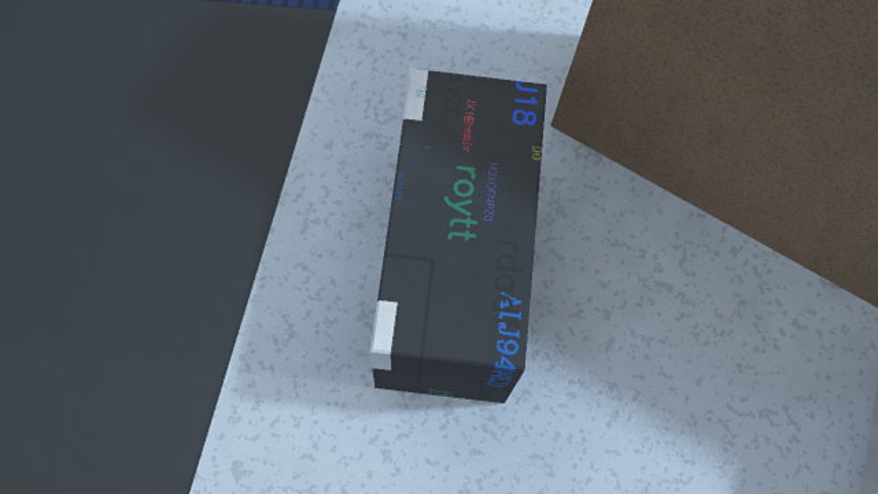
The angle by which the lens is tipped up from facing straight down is 21°.
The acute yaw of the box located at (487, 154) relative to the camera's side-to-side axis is 84°.
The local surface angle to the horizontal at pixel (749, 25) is 90°.
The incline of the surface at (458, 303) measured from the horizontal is 0°.
